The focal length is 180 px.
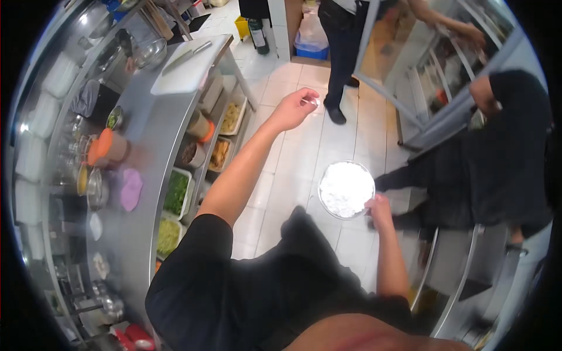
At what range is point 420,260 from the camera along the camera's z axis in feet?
3.125

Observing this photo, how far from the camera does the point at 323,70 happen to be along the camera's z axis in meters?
1.599

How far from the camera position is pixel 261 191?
1.397 m

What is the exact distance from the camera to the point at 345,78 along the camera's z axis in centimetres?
110.2

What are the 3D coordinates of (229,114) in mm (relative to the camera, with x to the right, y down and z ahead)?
(-436, -438, 1346)

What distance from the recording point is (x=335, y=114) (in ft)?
4.665

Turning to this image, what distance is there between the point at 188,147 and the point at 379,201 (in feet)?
3.214

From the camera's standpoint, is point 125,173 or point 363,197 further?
point 125,173

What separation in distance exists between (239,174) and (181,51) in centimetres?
88.6

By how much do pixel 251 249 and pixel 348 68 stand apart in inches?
58.08

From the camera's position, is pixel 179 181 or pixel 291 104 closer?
pixel 291 104

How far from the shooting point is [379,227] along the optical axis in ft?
1.369

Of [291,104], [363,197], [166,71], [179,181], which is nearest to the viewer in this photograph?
[291,104]

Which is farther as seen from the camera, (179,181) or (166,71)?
(179,181)

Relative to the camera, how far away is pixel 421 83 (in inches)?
38.61

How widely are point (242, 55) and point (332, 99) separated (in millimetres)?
1226

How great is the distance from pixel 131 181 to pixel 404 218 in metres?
1.688

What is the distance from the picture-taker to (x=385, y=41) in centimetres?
152.9

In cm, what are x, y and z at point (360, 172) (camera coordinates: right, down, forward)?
(22.1, 0.9, 48.9)

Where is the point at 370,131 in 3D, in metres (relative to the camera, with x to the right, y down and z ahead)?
(0.775, -0.340, 1.453)

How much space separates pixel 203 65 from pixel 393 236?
970 millimetres

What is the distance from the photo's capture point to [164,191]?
60.5 centimetres

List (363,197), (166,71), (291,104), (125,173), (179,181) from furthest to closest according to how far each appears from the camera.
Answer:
(179,181) → (166,71) → (125,173) → (363,197) → (291,104)
